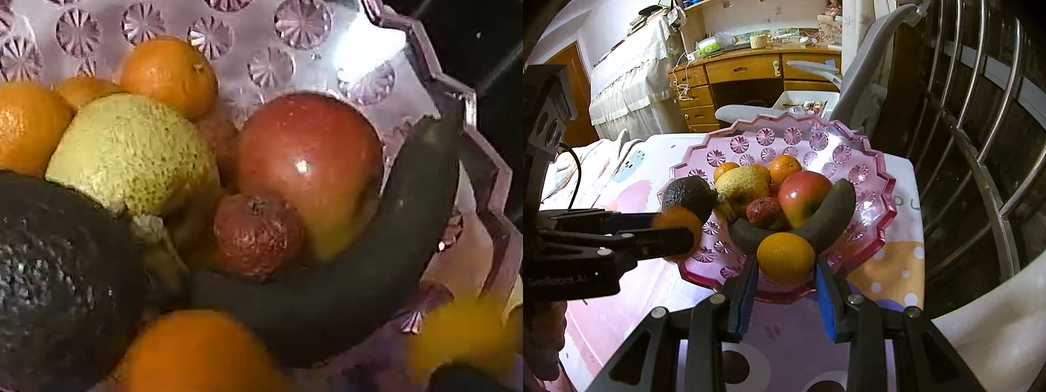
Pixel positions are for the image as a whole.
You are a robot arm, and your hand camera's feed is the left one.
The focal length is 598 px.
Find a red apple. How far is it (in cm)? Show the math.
Position in the image: (312, 169)
Opposite edges: (252, 111), (363, 206)
Span in the image = sqrt((363 - 252)^2 + (206 - 111)^2) = 146 px
Real span: about 5.6 cm
Depth = focal length * real span / span in the image = 598 * 5.6 / 146 = 22.9 cm
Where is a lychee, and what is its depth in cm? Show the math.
Position in the image: (258, 237)
Opposite edges: (214, 236), (305, 236)
Span in the image = 305 - 214 = 91 px
Real span: about 3.1 cm
Depth = focal length * real span / span in the image = 598 * 3.1 / 91 = 20.4 cm
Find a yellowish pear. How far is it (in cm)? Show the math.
Position in the image: (133, 155)
Opposite edges: (70, 125), (211, 193)
Span in the image = sqrt((211 - 70)^2 + (193 - 125)^2) = 157 px
Real span: about 5.1 cm
Depth = focal length * real span / span in the image = 598 * 5.1 / 157 = 19.4 cm
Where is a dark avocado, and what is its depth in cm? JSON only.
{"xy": [26, 281], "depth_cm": 13.3}
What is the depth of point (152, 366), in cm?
15.1
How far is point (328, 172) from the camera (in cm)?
21.4
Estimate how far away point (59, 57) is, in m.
0.260
